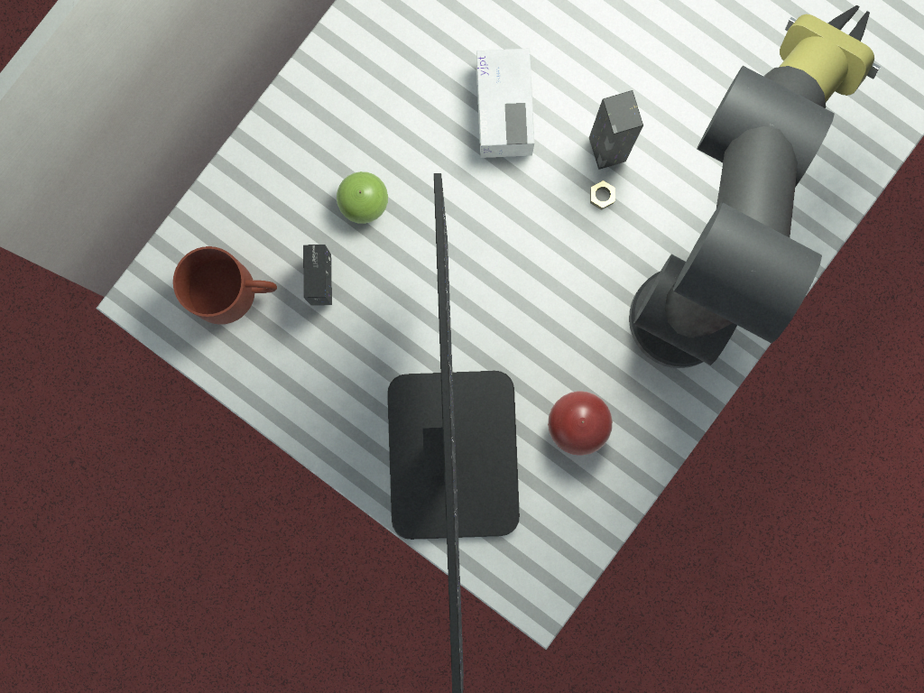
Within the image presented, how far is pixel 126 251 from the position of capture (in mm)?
2370

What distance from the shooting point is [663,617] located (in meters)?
2.743

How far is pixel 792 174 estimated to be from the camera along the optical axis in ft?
4.795

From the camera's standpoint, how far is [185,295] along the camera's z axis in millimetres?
1868

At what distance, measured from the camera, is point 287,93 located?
193.0 cm

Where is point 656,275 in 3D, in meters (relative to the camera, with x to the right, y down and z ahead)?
(0.258, -0.094, 1.869)

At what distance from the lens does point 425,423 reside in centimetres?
187.8

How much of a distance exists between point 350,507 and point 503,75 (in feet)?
3.819

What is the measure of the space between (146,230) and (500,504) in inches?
34.82

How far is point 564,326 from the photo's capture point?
6.229 ft

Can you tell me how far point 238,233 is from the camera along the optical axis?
6.275 feet

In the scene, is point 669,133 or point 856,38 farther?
point 669,133

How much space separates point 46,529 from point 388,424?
1168 millimetres

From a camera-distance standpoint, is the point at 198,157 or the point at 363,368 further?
the point at 198,157

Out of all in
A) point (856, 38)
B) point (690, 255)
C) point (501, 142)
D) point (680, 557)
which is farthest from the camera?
point (680, 557)

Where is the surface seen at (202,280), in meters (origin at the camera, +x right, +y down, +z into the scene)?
(-0.350, -0.090, 1.903)

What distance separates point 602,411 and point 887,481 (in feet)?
3.812
